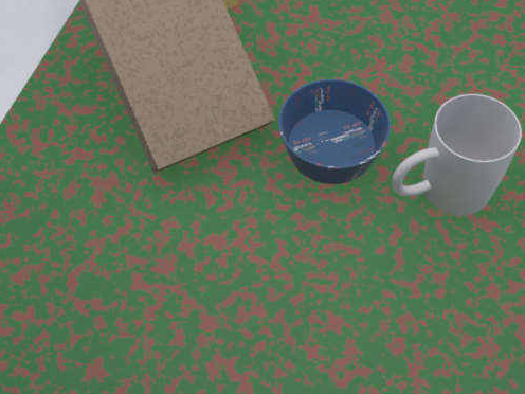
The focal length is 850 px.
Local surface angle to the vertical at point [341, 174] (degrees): 13°
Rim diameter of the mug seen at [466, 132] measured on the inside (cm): 7.5 centimetres
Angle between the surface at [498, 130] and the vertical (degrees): 2°
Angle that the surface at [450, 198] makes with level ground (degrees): 86°
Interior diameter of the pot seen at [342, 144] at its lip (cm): 10.9 centimetres
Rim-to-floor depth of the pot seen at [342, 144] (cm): 3.9 centimetres
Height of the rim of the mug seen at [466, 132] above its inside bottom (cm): 10.0 centimetres
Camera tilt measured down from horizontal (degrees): 58°
